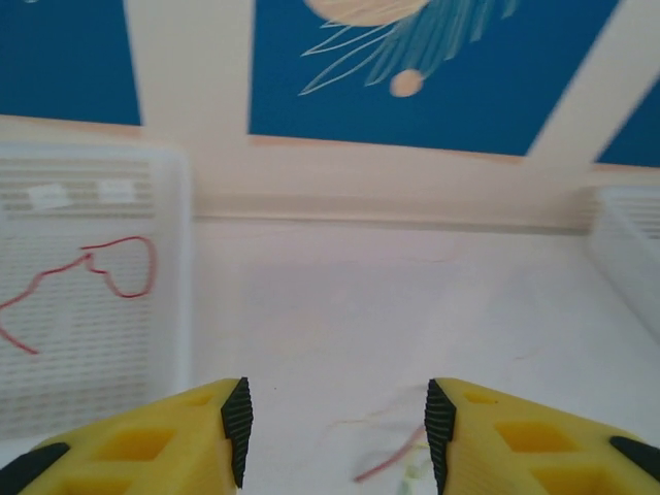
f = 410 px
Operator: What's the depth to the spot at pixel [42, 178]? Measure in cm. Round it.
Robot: About 47 cm.
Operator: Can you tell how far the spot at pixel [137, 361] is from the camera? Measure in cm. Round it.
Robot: About 40 cm.
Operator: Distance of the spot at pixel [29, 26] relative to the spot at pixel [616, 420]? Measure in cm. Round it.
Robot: About 75 cm.
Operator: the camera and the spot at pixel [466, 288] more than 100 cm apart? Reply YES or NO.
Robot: NO.
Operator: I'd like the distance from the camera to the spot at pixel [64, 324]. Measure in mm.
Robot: About 416 mm.
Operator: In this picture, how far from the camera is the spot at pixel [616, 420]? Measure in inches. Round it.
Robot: About 18 in.
